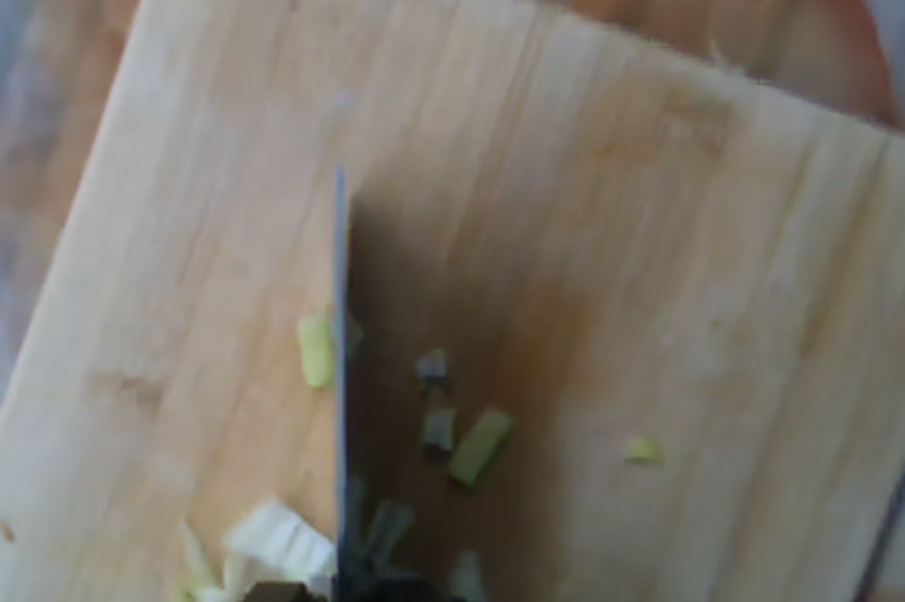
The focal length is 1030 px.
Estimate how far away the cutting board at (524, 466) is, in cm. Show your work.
Physical size ≈ 23.3 cm
Edges: (41, 297), (858, 584)
Size in pixels = √((858 - 41)² + (584 - 297)²) = 866 px
Depth = focal length × physical size / size in pixels = 1030 × 23.3 / 866 = 27.7 cm
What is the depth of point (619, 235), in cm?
27.6
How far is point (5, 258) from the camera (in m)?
0.286
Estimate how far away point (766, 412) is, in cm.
28.1
